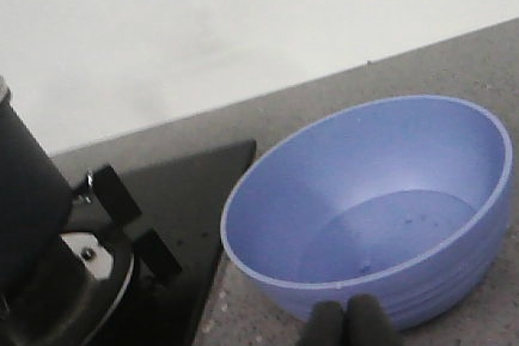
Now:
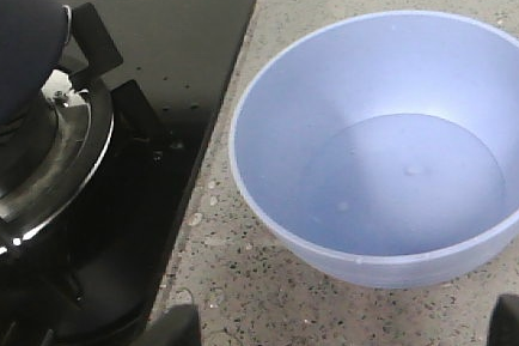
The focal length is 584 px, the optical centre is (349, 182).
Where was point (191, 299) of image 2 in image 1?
out of view
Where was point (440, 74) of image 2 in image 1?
[408, 149]
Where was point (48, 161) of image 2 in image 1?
[75, 304]
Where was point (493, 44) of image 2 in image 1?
[441, 108]
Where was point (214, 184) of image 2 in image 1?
[225, 295]
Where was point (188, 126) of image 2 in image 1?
[200, 252]
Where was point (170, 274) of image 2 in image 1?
out of view
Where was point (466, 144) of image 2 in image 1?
[446, 204]
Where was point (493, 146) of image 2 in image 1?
[468, 199]
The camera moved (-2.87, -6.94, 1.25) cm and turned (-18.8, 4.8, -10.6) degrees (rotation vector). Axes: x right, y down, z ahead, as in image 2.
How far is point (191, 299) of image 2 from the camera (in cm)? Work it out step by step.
Same point in image 1: out of view, so can't triangulate
Estimated depth ~ 30.3 cm
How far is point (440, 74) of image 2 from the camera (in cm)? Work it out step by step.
Same point in image 1: (408, 149)
Lens distortion: small
Corrected for the turn = (408, 149) rotated by (18.8, -4.8, 10.6) degrees = (385, -44)
Disparity in y = -44 - 74 = -118 px
Pixels from centre = -44 - 182 = -226 px
Depth = (focal length * move down - pixels from centre * move ahead) / disparity = (584 * (-6.94) - (-226) * 1.25) / (-118) = (-4052.96 - (-282.5)) / (-118) = -3770.46 / (-118) = 32.0 cm
